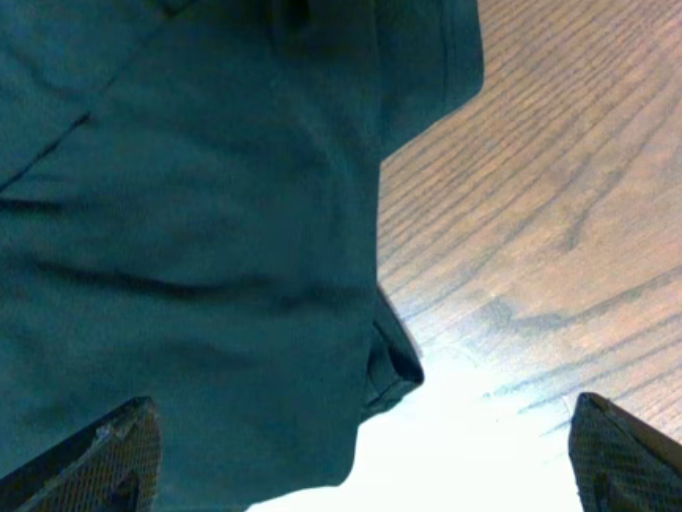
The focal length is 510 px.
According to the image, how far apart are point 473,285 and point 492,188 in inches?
2.03

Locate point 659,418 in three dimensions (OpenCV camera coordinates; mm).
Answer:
(175, 89, 273)

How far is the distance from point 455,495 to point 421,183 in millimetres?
171

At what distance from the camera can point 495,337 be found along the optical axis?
269 millimetres

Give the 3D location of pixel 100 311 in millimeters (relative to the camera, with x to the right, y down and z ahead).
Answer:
(-123, 28, 266)

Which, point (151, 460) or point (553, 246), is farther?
point (553, 246)

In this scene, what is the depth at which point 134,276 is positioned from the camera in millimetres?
265

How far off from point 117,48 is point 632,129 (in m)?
0.262

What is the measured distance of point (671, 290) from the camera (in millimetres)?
265

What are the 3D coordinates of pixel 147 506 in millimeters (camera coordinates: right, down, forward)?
(-35, 45, 94)

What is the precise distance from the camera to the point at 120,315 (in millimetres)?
267

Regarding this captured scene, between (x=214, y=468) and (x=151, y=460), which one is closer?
(x=151, y=460)

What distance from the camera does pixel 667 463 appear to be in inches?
2.57

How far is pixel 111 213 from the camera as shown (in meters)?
0.260

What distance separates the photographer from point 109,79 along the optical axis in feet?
0.830

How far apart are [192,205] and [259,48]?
0.278ft

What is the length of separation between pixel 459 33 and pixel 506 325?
0.495ft

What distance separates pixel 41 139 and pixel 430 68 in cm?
19.6

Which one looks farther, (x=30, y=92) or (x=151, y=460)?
(x=30, y=92)

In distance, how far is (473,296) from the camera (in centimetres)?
26.6

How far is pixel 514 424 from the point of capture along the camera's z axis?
274mm
